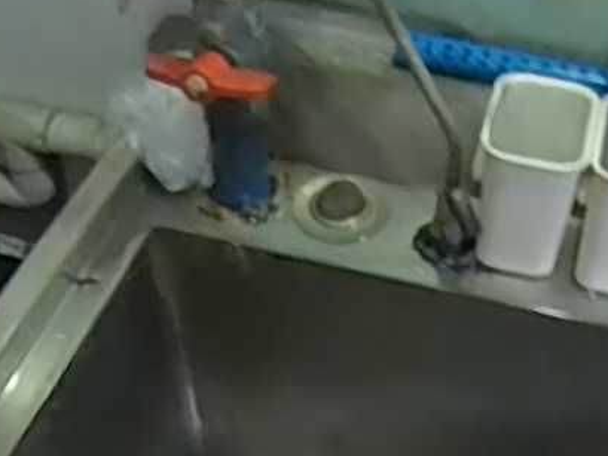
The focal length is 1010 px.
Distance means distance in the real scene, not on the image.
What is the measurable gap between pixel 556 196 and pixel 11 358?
1.209 ft

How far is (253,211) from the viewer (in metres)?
0.769

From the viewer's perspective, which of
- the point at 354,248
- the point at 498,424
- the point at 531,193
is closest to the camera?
the point at 531,193

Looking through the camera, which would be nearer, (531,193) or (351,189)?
(531,193)

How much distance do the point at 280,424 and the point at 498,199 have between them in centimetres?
41.2

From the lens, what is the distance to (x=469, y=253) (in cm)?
72.6

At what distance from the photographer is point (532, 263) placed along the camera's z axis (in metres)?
0.707

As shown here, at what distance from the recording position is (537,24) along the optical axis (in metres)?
0.764

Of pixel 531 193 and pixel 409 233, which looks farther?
pixel 409 233

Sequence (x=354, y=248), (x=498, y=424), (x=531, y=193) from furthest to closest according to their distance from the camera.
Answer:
(x=498, y=424), (x=354, y=248), (x=531, y=193)

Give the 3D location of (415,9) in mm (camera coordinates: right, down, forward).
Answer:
(84, -163, 761)

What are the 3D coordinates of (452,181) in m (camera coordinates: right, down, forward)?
(0.106, -0.033, 0.712)

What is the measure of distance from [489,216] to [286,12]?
0.267 m

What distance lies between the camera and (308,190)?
2.552ft

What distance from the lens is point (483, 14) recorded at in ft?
2.501

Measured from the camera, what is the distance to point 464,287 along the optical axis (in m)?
0.733

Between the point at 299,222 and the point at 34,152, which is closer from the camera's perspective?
the point at 299,222

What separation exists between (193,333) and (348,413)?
0.173 metres

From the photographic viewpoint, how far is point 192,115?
75.7 cm

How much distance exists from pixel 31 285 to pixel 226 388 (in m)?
0.334

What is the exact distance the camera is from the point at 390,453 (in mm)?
989

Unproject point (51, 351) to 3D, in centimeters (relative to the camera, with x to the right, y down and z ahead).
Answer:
(-16.6, 8.2, 68.2)

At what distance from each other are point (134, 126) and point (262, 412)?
341 mm
